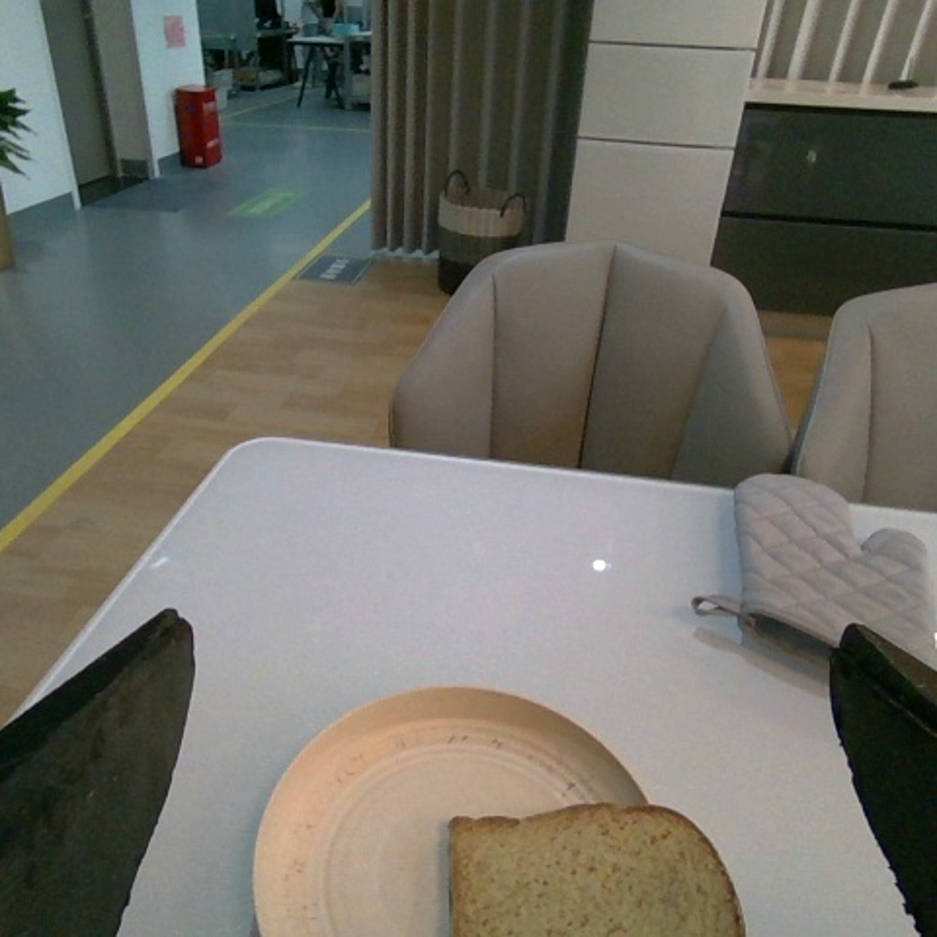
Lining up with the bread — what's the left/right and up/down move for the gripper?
right 7 centimetres, then down 30 centimetres
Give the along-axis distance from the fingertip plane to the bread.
16 centimetres
